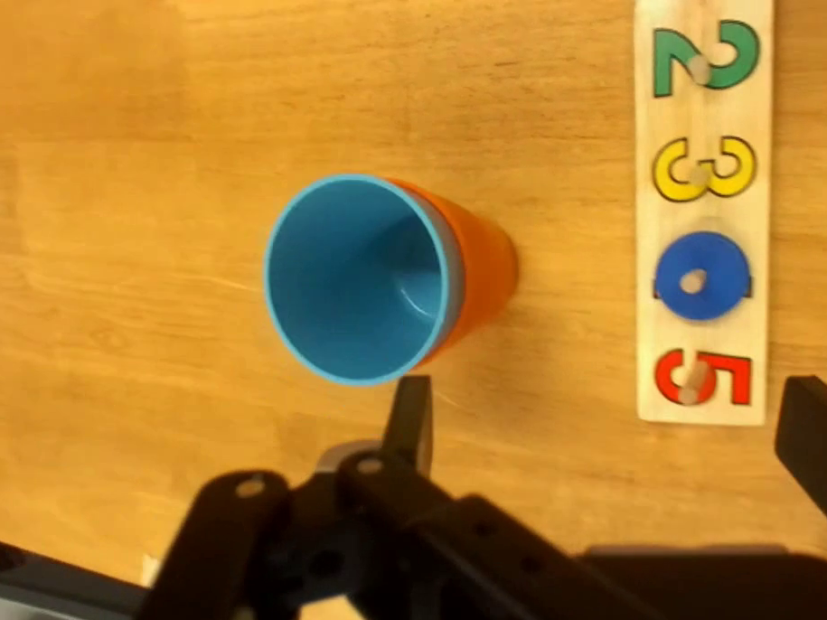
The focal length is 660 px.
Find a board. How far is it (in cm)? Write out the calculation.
Location: (704, 39)
Opposite edges: (636, 212), (768, 212)
Apparent size = 768 - 636 = 132 px
Physical size ≈ 5.4 cm
Distance = focal length · physical size / apparent size = 660 · 5.4 / 132 = 27.0 cm
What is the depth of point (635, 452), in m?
0.319
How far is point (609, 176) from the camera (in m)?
0.304
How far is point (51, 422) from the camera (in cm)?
48.2
